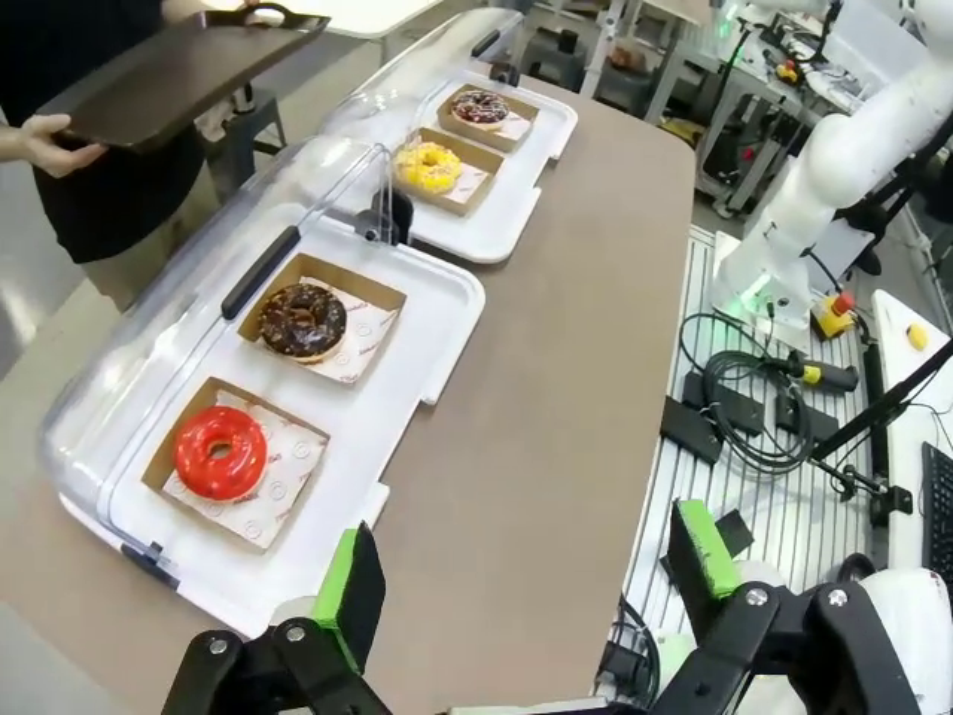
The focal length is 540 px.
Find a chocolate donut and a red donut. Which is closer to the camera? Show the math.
Chocolate donut: at (306, 322), depth ~ 54.7 cm
Red donut: at (221, 452), depth ~ 46.1 cm
Compare the depths: 46.1 < 54.7
Closer: red donut
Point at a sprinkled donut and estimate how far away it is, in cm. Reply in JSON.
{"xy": [480, 105], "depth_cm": 81.9}
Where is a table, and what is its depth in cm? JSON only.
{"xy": [566, 374], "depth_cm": 61.4}
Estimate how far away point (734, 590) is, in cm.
9.0
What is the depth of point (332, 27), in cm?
103.5
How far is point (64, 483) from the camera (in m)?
0.289
